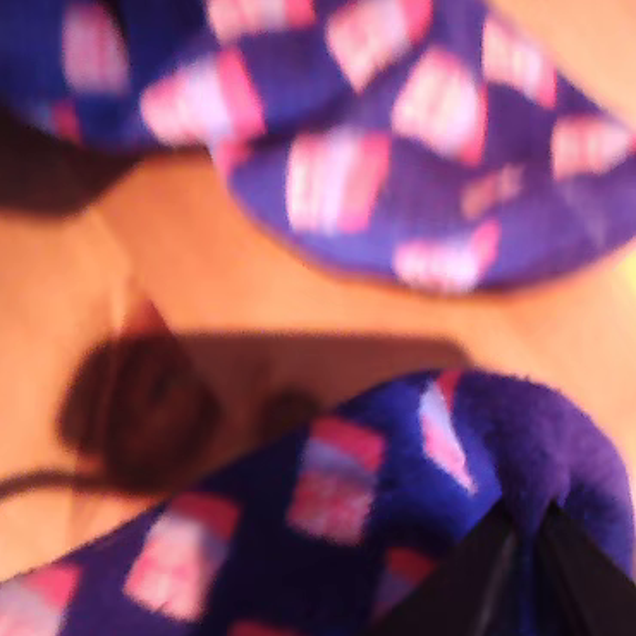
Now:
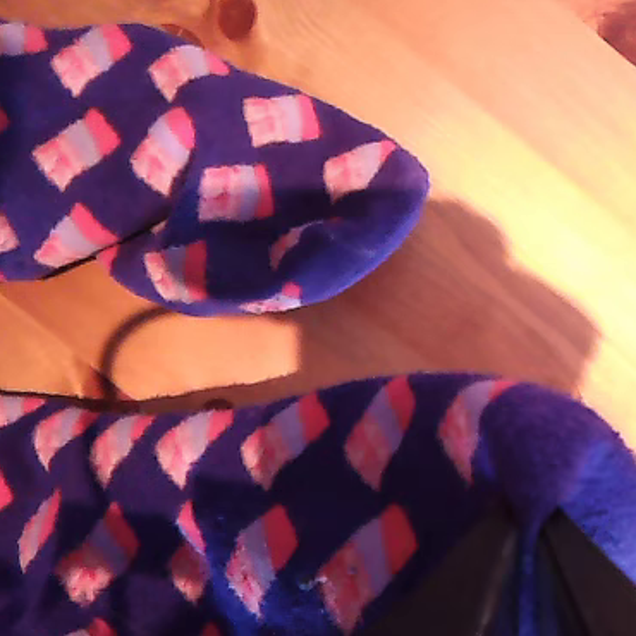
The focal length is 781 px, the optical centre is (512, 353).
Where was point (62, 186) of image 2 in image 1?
[223, 39]
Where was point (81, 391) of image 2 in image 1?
[122, 321]
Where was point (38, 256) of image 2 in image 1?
[151, 115]
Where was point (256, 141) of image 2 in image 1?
[488, 73]
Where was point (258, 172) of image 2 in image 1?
[479, 106]
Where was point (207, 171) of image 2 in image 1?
[426, 67]
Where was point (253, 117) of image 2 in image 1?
[492, 47]
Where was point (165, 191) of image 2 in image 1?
[359, 79]
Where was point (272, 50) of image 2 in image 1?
[504, 10]
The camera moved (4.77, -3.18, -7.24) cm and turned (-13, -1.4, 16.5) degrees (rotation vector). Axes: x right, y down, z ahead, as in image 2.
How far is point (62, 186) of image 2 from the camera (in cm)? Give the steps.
Same point in image 1: (223, 39)
Lens distortion: small
With the camera's turn undone = (223, 39) rotated by (13, 1.4, -16.5) degrees = (101, -75)
Parallax in y = -75 - 186 = -261 px
Pixels from centre = -75 - 353 = -428 px
Depth = (focal length * move down - pixels from centre * move ahead) / parallax = (781 * (-3.18) - (-428) * (-7.24)) / (-261) = (-2483.58 - 3098.72) / (-261) = -5582.3 / (-261) = 21.4 cm
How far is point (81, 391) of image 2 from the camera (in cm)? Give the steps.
Same point in image 1: (122, 321)
Lens distortion: small
With the camera's turn undone = (122, 321) rotated by (13, 1.4, -16.5) degrees = (120, 255)
Parallax in y = 255 - 391 = -136 px
Pixels from centre = 255 - 353 = -98 px
Depth = (focal length * move down - pixels from centre * move ahead) / parallax = (781 * (-3.18) - (-98) * (-7.24)) / (-136) = (-2483.58 - 709.52) / (-136) = -3193.1 / (-136) = 23.5 cm
